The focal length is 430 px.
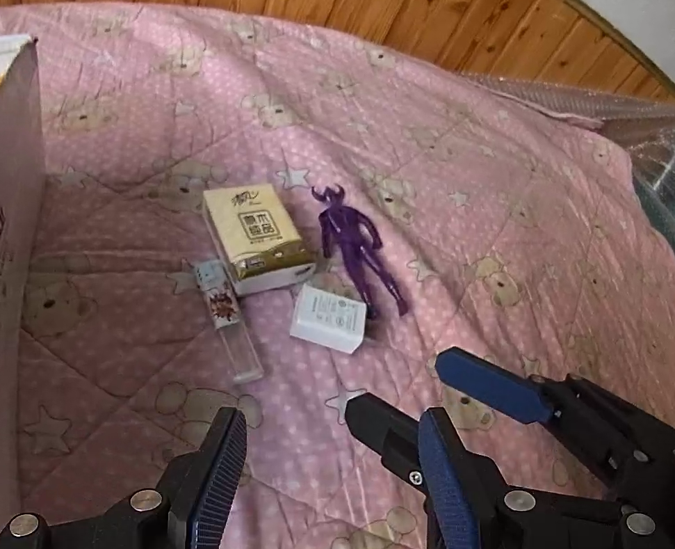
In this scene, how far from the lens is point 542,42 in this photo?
57.3 cm

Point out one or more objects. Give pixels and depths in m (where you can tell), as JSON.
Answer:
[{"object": "white charger", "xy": [331, 319], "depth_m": 0.259}, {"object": "tissue pack", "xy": [258, 243], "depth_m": 0.264}, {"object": "small clear bottle", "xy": [233, 326]}]

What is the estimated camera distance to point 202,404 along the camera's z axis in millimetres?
220

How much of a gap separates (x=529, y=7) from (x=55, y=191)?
26.17 inches

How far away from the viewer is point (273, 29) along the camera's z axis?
49.2 centimetres

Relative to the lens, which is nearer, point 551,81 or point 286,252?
point 286,252

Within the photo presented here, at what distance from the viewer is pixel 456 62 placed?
0.609m

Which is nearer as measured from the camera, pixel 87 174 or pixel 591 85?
pixel 87 174

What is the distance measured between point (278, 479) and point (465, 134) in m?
0.456

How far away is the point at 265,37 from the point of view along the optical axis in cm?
47.8

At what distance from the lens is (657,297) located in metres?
0.500

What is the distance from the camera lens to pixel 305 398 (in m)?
0.244

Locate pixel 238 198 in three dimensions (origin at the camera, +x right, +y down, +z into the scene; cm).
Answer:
(-6.6, -5.1, 28.0)

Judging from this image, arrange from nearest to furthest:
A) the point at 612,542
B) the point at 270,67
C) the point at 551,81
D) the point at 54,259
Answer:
the point at 612,542 < the point at 54,259 < the point at 270,67 < the point at 551,81

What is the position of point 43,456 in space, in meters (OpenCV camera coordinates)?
(-0.153, 0.091, 0.169)

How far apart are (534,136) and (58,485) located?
687 mm

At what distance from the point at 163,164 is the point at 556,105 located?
2.199ft

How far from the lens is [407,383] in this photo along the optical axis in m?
0.275
